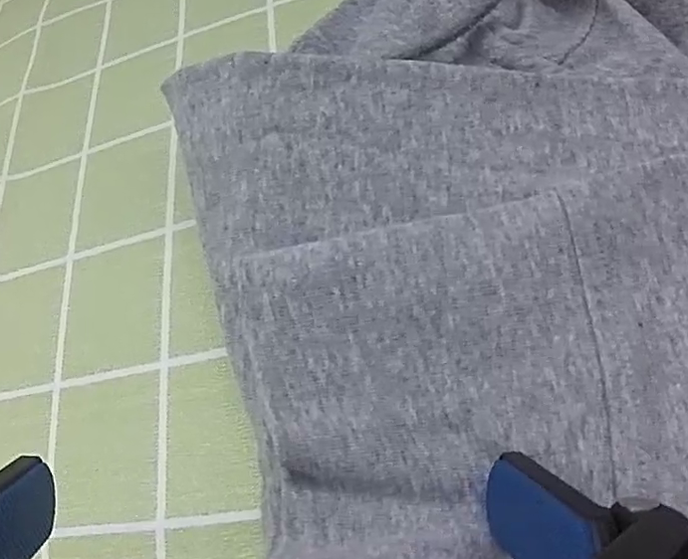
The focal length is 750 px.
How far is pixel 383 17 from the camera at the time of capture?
0.733ft

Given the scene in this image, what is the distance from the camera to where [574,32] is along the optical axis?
0.658 feet

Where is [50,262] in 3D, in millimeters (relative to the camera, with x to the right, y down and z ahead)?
(-102, -6, 243)

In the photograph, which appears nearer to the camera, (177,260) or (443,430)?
(443,430)

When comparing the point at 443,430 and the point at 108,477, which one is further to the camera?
the point at 108,477

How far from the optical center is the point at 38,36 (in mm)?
315

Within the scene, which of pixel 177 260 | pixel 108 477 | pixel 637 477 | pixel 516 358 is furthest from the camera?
pixel 177 260

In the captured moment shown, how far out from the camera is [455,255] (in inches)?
6.91

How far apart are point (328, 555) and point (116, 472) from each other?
0.07 meters

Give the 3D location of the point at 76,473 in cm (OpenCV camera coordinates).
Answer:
(-7.7, 5.6, 19.9)

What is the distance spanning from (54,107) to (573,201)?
0.702ft

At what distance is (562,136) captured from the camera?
0.602 ft

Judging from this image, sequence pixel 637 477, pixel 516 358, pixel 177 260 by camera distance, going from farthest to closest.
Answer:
1. pixel 177 260
2. pixel 516 358
3. pixel 637 477

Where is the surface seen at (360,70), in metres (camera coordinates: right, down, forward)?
(0.005, -0.055, 0.188)

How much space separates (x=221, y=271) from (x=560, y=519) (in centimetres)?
11.0

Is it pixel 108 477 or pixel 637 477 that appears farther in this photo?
pixel 108 477

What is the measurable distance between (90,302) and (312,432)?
98mm

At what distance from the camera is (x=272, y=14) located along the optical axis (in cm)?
27.0

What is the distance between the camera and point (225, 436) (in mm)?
192

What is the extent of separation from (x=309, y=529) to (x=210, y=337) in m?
0.07

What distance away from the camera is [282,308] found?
0.583 ft

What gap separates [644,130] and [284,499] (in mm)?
129

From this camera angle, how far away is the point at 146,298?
0.729 feet
